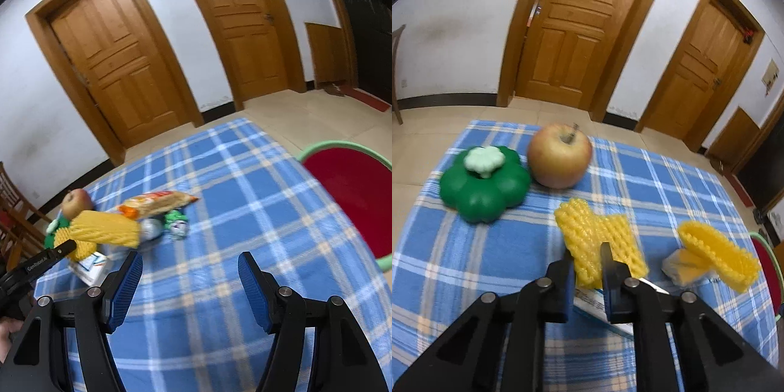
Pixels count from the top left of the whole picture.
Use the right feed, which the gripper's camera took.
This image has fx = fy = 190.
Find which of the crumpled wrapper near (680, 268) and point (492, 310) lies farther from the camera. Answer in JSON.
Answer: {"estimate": "crumpled wrapper near (680, 268)"}
